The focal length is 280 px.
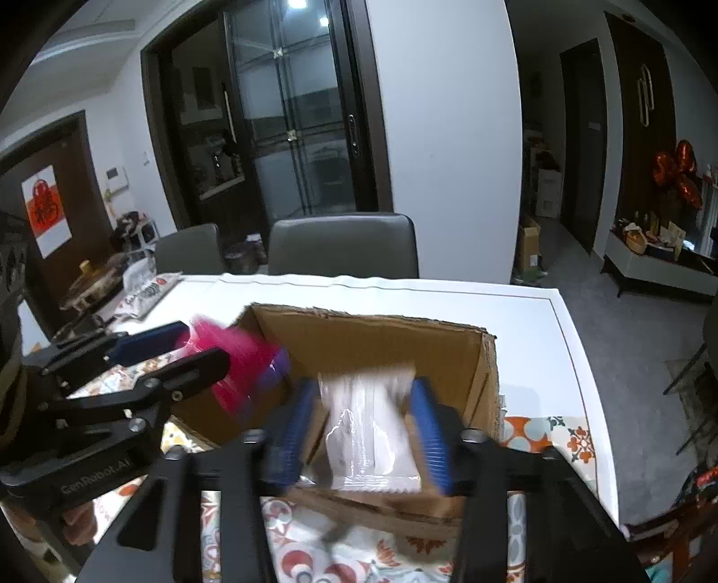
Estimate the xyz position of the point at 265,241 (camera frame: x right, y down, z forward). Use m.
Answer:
(-0.631, -0.437, 1.670)

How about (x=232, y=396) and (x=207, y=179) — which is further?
(x=207, y=179)

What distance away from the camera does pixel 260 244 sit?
7.626 feet

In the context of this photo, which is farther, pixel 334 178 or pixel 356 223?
pixel 334 178

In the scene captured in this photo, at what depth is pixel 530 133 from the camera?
2.596 metres

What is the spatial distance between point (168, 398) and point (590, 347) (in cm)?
174.8

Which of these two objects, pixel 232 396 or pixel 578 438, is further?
pixel 578 438

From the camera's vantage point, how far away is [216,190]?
196.8 centimetres

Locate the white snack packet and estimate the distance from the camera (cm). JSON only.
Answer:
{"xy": [368, 431], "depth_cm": 9.4}

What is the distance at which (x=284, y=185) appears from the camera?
1.420m

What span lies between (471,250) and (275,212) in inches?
44.98

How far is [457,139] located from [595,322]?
4.520ft

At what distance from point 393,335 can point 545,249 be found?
2.505 m

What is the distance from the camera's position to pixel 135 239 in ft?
4.946

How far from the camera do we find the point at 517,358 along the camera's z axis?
357 millimetres

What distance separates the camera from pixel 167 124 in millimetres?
1250

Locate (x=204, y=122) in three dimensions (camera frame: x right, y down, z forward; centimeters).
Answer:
(-151.4, -178.5, 186.9)

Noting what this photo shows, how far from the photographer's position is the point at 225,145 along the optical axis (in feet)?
8.169
